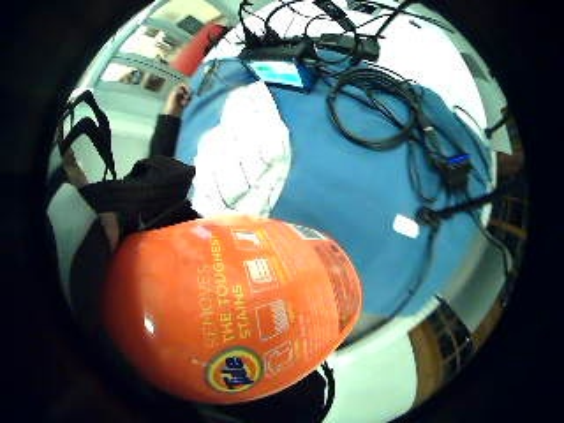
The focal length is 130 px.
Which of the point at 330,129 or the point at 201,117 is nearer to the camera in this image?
the point at 330,129

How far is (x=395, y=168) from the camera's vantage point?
6.64 inches

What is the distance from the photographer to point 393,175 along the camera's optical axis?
0.172m

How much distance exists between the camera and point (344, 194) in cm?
19.8

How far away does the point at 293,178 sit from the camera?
219 mm

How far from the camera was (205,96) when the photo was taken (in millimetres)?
260

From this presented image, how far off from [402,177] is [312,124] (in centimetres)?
17.3

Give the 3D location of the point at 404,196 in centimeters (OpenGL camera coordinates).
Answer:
(19.4, 1.2, -17.2)

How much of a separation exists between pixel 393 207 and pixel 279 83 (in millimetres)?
306

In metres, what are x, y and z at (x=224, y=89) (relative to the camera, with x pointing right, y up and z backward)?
(-0.152, 0.284, -0.241)

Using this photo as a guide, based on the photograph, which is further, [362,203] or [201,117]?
[201,117]

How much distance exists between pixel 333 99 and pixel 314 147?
0.095 meters

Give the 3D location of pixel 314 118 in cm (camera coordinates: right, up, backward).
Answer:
(4.8, 14.3, -19.7)

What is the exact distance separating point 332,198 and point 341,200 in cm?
1.4

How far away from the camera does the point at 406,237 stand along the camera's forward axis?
0.177 m

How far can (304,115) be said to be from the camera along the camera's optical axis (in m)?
0.202

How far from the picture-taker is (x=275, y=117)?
8.16 inches

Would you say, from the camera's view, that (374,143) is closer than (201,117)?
Yes

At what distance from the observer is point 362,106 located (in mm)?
169

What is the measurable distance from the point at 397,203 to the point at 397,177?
43mm

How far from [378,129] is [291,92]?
16.8cm
